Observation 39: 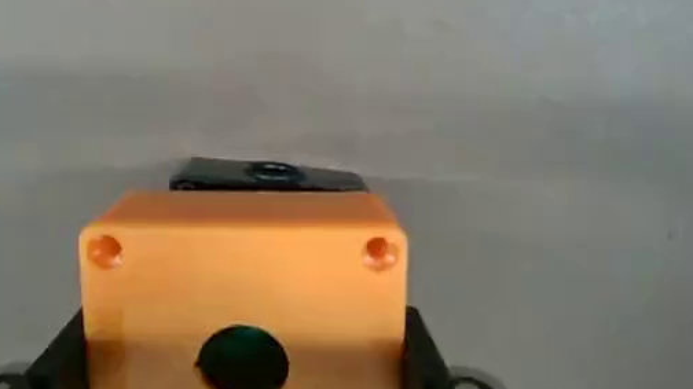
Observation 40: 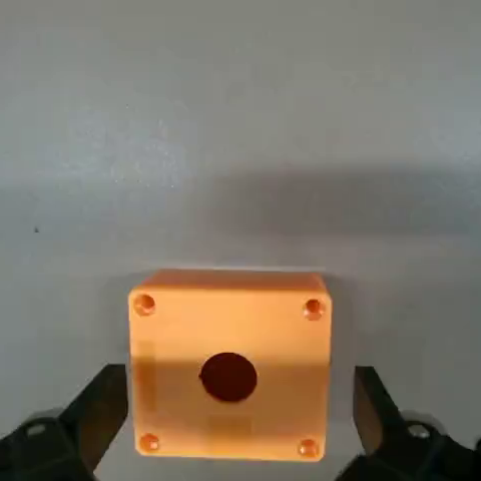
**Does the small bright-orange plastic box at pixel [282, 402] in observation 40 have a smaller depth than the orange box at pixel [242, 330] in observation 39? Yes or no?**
no

